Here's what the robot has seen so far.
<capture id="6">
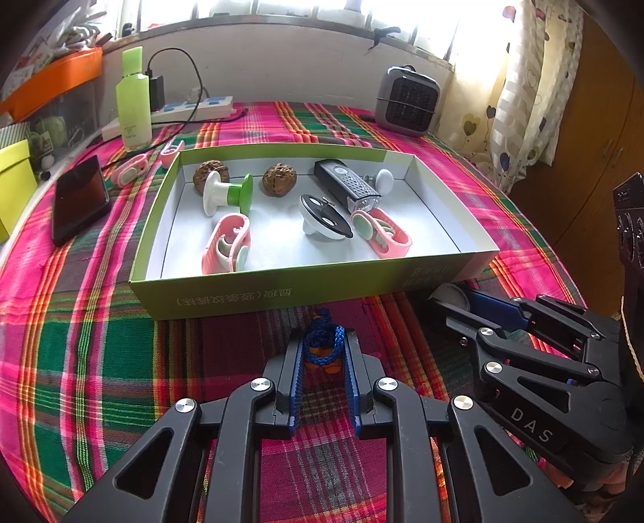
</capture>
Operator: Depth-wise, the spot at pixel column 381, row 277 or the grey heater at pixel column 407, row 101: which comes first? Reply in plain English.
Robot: Looks like the spot at pixel column 381, row 277.
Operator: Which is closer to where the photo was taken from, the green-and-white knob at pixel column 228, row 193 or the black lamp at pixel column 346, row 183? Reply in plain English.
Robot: Going with the green-and-white knob.
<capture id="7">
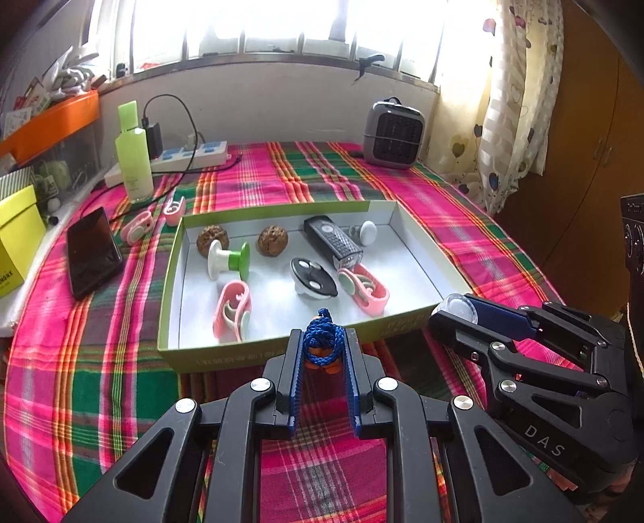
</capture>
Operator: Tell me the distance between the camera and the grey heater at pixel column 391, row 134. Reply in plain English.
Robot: Approximately 40.1 cm.
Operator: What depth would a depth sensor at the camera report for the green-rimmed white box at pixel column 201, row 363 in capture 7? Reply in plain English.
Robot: I'd estimate 13.8 cm.
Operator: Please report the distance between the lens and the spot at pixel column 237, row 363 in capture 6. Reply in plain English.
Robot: Roughly 11.5 cm from the viewpoint.
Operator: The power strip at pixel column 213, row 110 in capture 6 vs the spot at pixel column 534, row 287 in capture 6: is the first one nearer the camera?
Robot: no
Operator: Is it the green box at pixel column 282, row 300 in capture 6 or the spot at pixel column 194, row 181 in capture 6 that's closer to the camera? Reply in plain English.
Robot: The green box at pixel column 282, row 300 in capture 6, I think.
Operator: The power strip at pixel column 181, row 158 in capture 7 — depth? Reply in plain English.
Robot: The camera is 34.8 cm from the power strip at pixel column 181, row 158 in capture 7.
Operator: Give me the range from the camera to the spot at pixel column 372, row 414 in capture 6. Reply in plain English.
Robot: The camera is 6.8 cm from the spot at pixel column 372, row 414 in capture 6.
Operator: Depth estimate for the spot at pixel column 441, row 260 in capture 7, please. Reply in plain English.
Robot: 21.8 cm or so.
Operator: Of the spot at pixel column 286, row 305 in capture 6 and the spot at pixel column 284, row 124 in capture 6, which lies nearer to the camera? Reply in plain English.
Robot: The spot at pixel column 286, row 305 in capture 6 is nearer the lens.
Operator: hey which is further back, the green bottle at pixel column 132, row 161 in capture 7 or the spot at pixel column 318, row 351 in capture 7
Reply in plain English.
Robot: My answer is the green bottle at pixel column 132, row 161 in capture 7.
